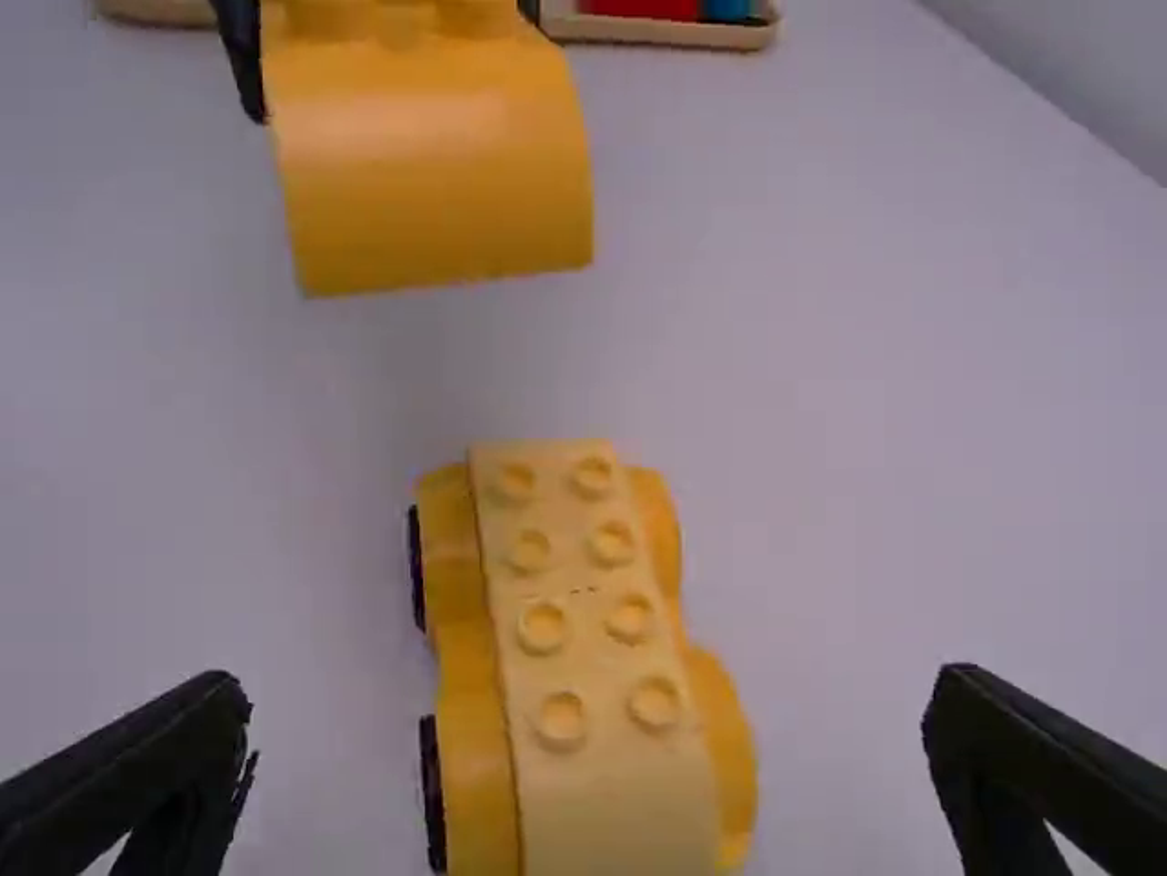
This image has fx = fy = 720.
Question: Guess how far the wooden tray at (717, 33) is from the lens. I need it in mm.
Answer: Around 411 mm

